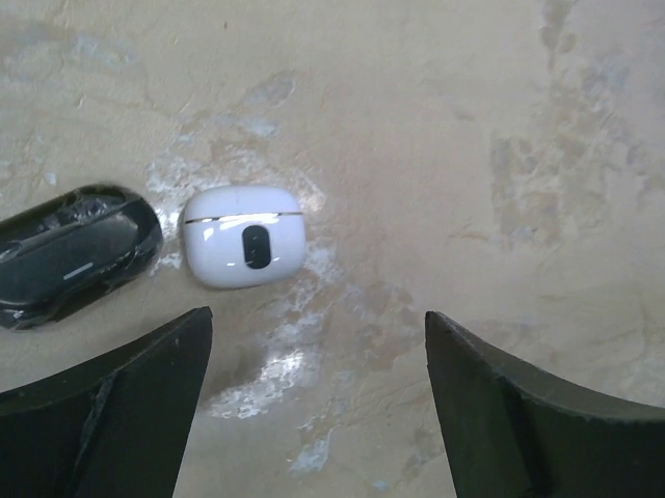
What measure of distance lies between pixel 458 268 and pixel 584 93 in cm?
20.6

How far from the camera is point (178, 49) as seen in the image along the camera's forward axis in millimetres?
184

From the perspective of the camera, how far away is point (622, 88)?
1.189 ft

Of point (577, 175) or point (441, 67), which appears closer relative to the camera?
point (441, 67)

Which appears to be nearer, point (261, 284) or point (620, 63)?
point (261, 284)

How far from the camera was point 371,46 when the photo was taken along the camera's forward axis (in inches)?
9.22

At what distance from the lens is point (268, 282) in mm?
181

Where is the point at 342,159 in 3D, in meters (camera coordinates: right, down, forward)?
(0.002, -0.051, 0.222)

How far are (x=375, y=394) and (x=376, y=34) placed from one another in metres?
0.208

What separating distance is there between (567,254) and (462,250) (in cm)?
11.1

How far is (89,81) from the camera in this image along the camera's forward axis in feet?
0.546

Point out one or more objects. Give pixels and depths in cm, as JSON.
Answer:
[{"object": "white charging case", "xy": [244, 237], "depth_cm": 17.0}, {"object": "black oval case", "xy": [68, 254], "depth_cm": 14.0}]

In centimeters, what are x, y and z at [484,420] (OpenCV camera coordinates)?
(3.2, 3.7, 8.8)

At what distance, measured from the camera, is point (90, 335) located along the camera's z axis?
0.163 m

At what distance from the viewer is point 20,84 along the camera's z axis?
6.12 inches

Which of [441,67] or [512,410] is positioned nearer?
[512,410]

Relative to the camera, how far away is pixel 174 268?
0.179m

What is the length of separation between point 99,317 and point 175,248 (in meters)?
0.041
